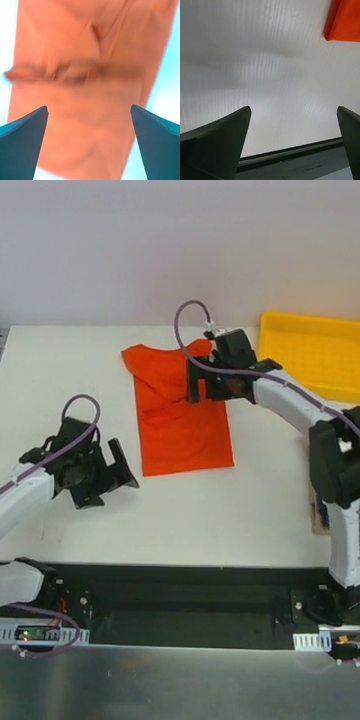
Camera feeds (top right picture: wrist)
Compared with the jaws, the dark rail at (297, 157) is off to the right.
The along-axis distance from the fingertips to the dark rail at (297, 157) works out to 8 mm.
